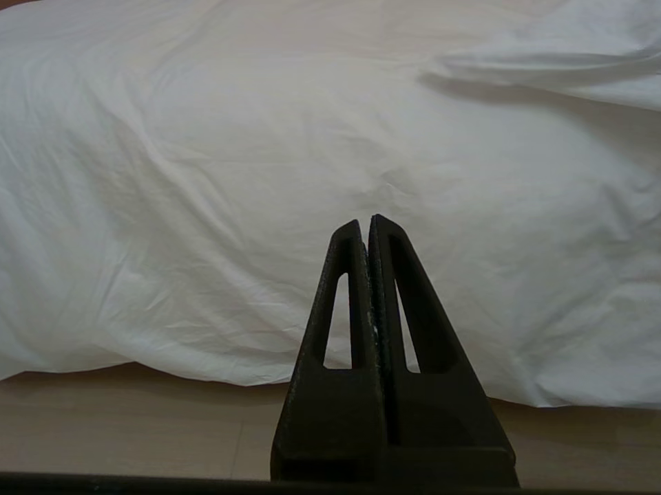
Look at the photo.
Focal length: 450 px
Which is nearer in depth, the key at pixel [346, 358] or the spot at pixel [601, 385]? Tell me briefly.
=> I don't see a key.
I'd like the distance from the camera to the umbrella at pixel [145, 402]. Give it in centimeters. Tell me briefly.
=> This photo doesn't show any umbrella.
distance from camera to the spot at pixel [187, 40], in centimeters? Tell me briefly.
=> I'd say 63.0 cm.
